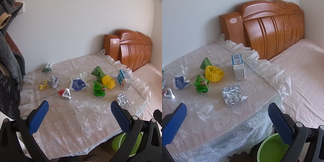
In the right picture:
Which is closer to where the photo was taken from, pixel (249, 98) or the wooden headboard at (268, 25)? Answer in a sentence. Pixel (249, 98) is the nearer one.
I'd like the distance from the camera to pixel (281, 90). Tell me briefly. Somewhere near 37.0 cm.
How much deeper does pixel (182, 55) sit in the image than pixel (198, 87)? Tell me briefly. 22.0 cm.
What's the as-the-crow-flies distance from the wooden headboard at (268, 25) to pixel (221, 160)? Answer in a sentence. It's about 113.3 cm.
